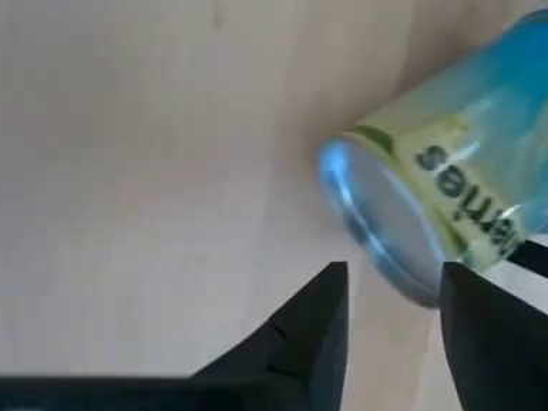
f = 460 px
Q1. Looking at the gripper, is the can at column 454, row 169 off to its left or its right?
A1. My answer: right.

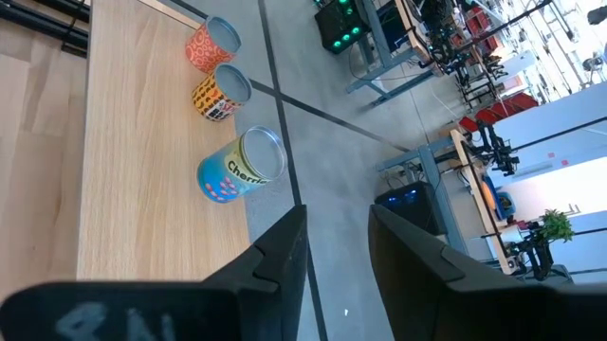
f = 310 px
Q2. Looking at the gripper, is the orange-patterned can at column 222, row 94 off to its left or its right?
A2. My answer: left.

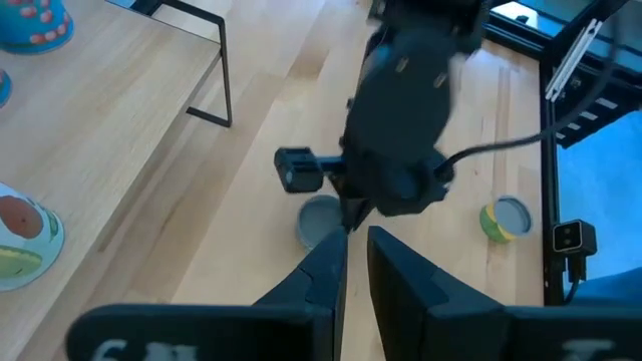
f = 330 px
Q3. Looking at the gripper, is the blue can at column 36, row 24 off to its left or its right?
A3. My answer: left.

